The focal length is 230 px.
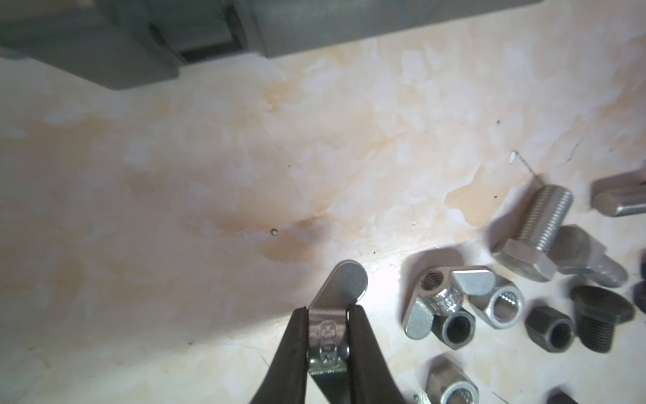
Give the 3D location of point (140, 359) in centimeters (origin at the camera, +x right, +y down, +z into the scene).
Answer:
(-8.9, 7.2, 11.8)

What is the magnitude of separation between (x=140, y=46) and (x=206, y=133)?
40mm

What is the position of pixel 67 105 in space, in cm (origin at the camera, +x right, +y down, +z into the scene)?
(-11.3, -4.0, 10.1)

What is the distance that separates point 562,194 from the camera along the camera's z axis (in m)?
0.127

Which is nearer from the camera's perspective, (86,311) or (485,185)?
(86,311)

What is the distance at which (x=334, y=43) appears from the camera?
4.36 inches

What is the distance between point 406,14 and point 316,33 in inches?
1.65

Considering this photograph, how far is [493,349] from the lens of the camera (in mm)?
147

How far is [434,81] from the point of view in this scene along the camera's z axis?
123 mm

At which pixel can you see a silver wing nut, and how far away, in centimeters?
(347,281), 9.6 centimeters

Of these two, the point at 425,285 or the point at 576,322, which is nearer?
the point at 425,285

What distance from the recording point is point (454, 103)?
0.126 meters

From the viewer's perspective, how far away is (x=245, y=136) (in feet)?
0.370

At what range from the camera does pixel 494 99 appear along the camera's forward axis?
0.130m

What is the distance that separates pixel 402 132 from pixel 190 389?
0.546 feet

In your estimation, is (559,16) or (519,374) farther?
(519,374)

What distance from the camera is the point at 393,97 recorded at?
0.398 feet

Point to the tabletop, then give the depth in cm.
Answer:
[205,172], 11.2 cm

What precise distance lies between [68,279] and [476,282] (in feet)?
0.658
